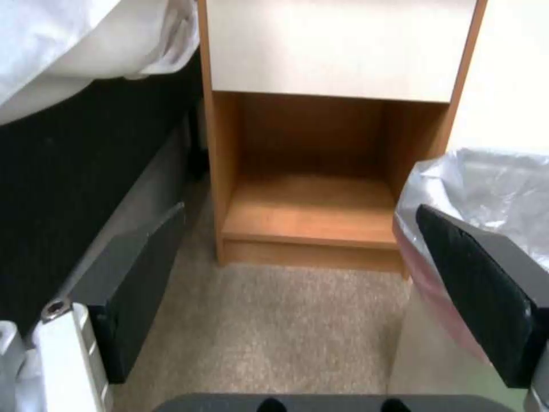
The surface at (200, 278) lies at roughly 56.3 cm from the camera.
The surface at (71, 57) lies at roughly 21.2 cm from the camera.
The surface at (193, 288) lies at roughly 54.6 cm from the camera.
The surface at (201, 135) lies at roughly 78.7 cm from the camera.
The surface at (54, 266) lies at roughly 27.8 cm from the camera.
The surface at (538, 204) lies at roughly 27.0 cm from the camera.
